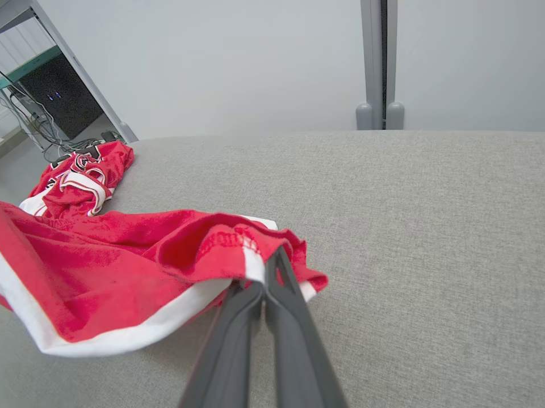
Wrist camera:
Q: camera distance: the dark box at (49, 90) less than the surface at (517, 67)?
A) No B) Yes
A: A)
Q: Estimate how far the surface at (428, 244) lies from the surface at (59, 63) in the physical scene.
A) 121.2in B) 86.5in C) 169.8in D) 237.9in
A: B)
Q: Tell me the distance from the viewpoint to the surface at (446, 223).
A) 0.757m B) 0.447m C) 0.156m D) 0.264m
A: D)
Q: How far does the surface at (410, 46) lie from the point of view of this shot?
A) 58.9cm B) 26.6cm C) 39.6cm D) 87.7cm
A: A)
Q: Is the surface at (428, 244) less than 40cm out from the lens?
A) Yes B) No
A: A)
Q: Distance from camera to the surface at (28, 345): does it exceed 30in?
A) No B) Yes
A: A)
